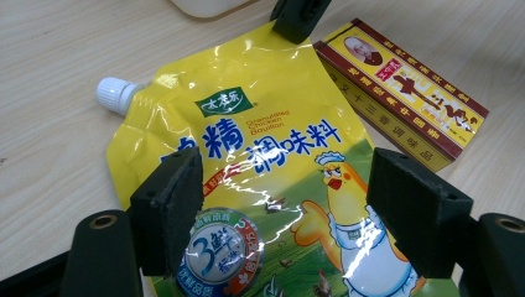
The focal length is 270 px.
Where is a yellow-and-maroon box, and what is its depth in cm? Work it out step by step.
Pixel: (424, 114)
Opposite edges: (322, 39), (466, 146)
Size in the image = √((466 − 322)² + (146 − 39)²) = 179 px
Physical size ≈ 11.8 cm
Depth = focal length × physical size / size in the image = 270 × 11.8 / 179 = 17.8 cm
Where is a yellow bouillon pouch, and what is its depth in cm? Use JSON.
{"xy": [247, 102], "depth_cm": 17.0}
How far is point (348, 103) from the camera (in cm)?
19.5
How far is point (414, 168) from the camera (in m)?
0.080
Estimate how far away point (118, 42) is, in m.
0.199
